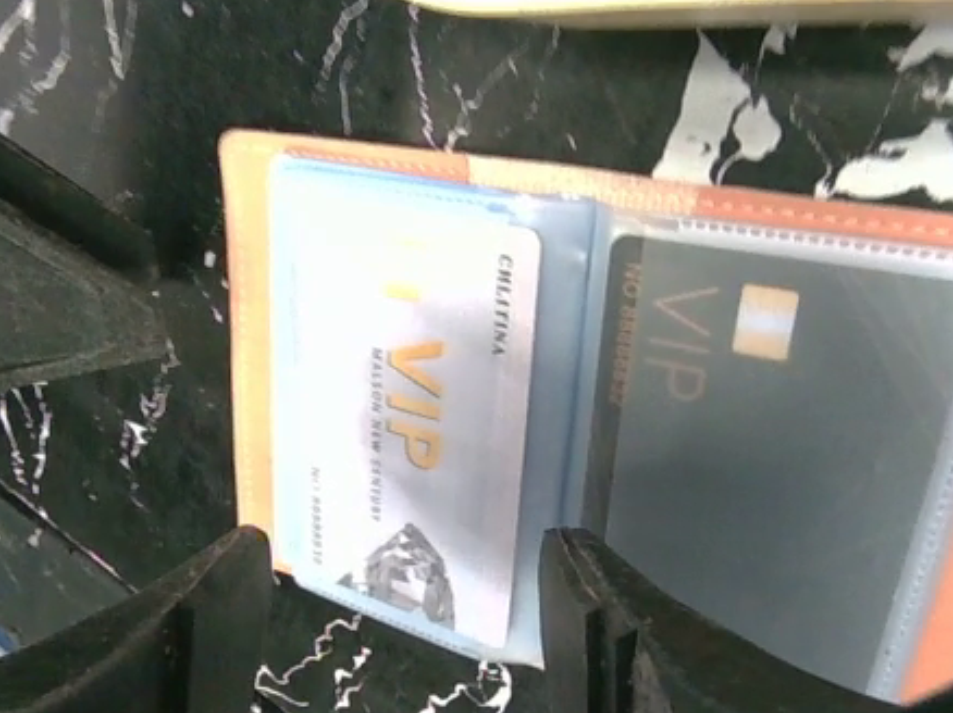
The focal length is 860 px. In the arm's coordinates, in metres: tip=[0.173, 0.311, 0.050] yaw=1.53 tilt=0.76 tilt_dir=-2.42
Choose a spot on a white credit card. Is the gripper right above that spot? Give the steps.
White credit card: pixel (412, 311)
Spot straight below the gripper: (470, 495)
Offset right in the image ≈ -0.012 m
Offset up in the image ≈ 0.036 m
Image right, in the arm's axes = (cos(yaw), sin(yaw)) = (cos(1.53), sin(1.53)) = (0.041, 0.999)
Image up, in the arm's axes = (-sin(yaw), cos(yaw)) = (-0.999, 0.041)
Move = offset right × image right + offset up × image up = -0.012 × (0.041, 0.999) + 0.036 × (-0.999, 0.041) = (-0.036, -0.011) m
Goal = tip + move = (0.173, 0.311) + (-0.036, -0.011) = (0.137, 0.300) m
Distance to move = √((-0.036)² + (-0.011)²) = 0.038 m
Lined up (within 0.02 m)? 0.038 ≥ 0.02, so no
